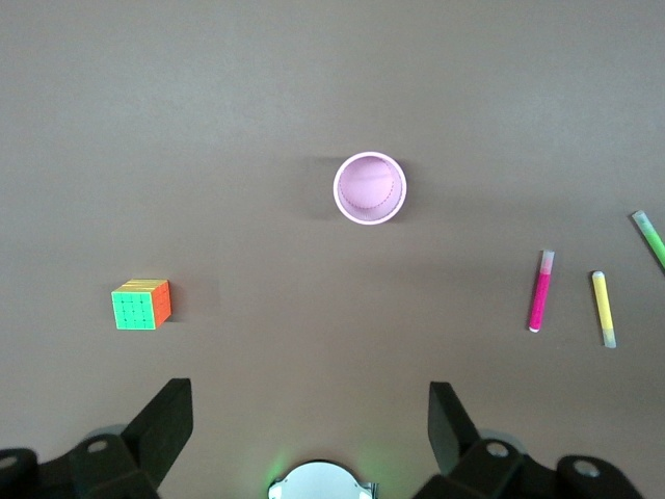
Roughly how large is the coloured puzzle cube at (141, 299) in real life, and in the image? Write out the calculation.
Actual size ≈ 7.5 cm
Opposite edges: (141, 280), (141, 329)
Size in the image = 329 - 280 = 49 px
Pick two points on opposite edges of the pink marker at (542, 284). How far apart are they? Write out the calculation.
Actual size ≈ 13.1 cm
Opposite edges: (534, 332), (548, 251)
Size in the image = √((548 - 534)² + (332 - 251)²) = 82 px
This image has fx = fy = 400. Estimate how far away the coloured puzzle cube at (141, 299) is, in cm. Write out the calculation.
Depth = focal length × actual size / size in the image = 400 × 7.5 / 49 = 61.2 cm
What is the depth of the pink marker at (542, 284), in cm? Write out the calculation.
Depth = focal length × actual size / size in the image = 400 × 13.1 / 82 = 63.9 cm
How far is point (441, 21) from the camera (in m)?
0.533
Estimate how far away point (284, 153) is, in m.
0.584
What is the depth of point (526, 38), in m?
0.536
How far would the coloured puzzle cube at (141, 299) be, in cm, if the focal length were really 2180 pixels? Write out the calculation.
Depth = focal length × actual size / size in the image = 2180 × 7.5 / 49 = 333.7 cm
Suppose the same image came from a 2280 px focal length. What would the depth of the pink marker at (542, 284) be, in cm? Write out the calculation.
Depth = focal length × actual size / size in the image = 2280 × 13.1 / 82 = 364.2 cm
